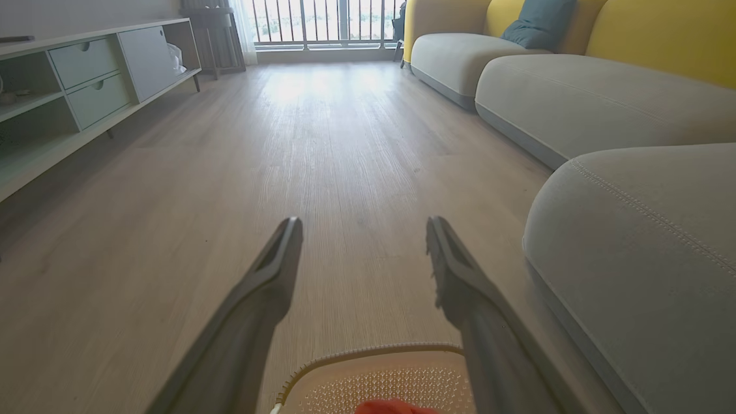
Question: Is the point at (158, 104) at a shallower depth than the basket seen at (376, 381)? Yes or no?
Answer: No

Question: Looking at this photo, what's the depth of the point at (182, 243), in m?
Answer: 0.900

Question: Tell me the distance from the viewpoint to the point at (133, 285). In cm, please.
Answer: 77.7

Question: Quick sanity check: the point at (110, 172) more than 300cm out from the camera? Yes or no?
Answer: No

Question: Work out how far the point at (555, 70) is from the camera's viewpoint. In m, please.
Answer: 1.164

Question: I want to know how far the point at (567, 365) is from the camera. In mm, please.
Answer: 597

